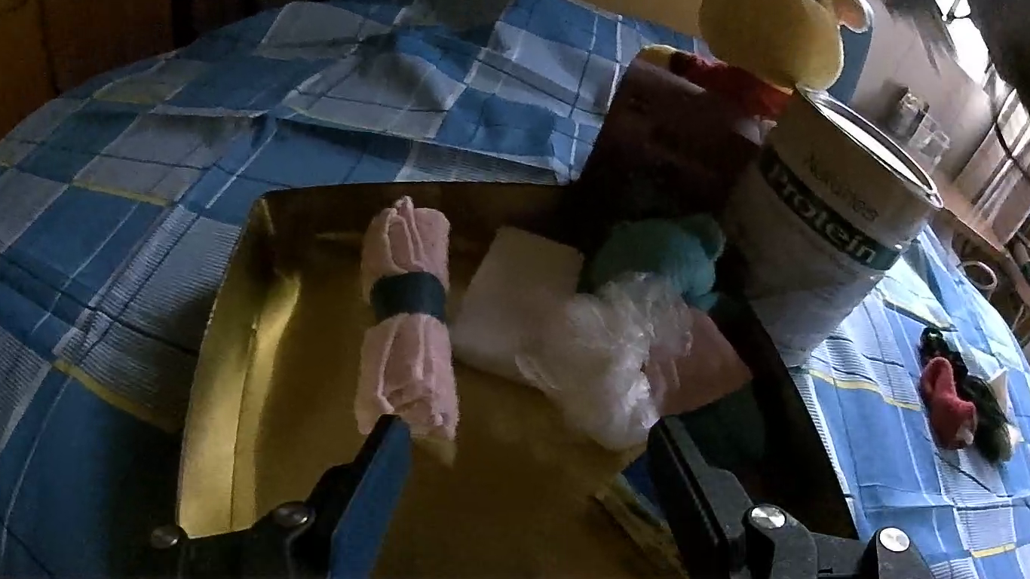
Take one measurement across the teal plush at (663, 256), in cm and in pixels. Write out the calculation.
Actual size ≈ 6.9 cm
Endpoints: (599, 245), (715, 265)
Size in the image = √((715 - 599)² + (265 - 245)²) = 118 px
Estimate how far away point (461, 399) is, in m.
0.23
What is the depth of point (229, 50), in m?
0.49
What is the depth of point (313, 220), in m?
0.27
